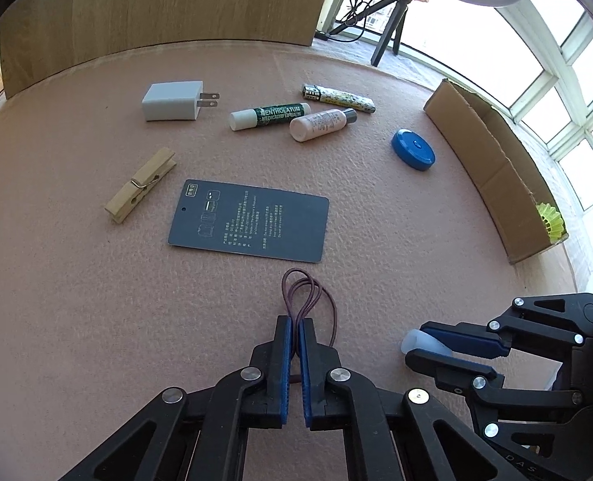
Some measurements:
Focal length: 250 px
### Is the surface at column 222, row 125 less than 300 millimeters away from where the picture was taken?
Yes.

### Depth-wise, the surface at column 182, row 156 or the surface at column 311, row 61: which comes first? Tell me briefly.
The nearer one is the surface at column 182, row 156.

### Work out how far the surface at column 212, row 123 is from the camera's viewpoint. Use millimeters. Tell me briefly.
Its depth is about 185 millimeters.

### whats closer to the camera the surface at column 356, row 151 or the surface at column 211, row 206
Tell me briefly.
Pretty sure it's the surface at column 211, row 206.

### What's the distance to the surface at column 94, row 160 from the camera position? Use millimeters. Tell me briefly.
Looks like 143 millimeters.

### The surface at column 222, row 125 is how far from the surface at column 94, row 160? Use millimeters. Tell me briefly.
Just about 109 millimeters.

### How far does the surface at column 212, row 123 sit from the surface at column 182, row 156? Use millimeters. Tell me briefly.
~44 millimeters

